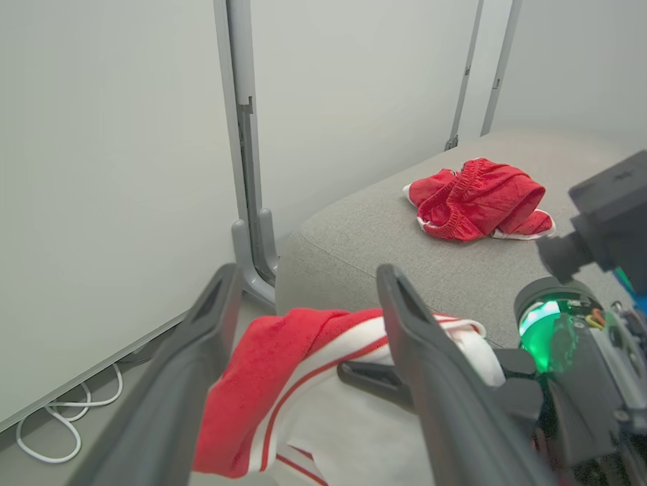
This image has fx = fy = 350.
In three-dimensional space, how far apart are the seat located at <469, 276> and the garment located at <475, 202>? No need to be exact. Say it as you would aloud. four inches
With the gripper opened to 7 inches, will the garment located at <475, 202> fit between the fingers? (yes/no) yes
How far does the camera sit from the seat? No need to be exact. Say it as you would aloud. seventeen inches
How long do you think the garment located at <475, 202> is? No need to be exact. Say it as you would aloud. seven inches
